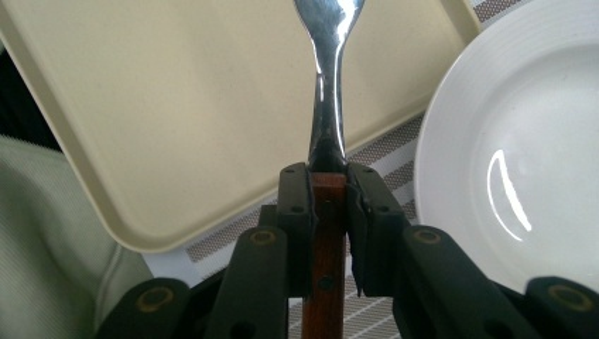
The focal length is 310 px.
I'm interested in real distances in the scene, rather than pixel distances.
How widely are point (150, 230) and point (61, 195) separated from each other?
0.085 m

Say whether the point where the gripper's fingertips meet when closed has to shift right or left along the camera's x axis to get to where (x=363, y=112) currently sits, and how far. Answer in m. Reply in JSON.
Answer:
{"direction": "right", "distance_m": 0.033}

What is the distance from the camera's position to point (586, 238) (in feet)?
0.634

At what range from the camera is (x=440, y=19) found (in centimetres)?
20.0

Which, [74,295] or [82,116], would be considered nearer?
[82,116]

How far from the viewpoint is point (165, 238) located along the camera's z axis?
204 millimetres

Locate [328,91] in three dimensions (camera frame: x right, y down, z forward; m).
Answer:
(0.009, -0.024, 0.093)

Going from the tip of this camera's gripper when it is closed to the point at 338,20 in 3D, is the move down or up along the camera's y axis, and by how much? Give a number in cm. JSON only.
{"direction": "up", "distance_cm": 5.1}

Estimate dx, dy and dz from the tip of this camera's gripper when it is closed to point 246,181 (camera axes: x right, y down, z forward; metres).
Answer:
(-0.043, 0.002, 0.091)

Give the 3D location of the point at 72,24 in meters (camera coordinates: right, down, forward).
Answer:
(-0.153, -0.098, 0.206)

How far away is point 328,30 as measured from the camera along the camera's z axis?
0.299 ft

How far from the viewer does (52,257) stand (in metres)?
0.229

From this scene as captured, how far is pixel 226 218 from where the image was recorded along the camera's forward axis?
7.81 inches

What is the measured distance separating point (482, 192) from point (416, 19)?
0.121m

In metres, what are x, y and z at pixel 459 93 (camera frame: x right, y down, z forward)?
(0.090, -0.042, 0.172)

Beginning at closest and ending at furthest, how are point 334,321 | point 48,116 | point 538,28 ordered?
point 334,321 < point 538,28 < point 48,116

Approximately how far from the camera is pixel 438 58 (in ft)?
0.654

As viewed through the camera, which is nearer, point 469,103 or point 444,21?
point 469,103

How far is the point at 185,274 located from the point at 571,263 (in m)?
0.249

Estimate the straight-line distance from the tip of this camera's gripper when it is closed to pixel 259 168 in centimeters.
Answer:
9.8

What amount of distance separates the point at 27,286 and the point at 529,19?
0.363 meters

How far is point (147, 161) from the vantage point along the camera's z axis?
0.205 metres

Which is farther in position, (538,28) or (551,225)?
(551,225)

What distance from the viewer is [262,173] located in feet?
0.667

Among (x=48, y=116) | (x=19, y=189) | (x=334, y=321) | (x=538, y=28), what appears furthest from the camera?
(x=19, y=189)

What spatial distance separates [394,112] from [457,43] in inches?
2.39

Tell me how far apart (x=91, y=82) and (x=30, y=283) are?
0.149 m
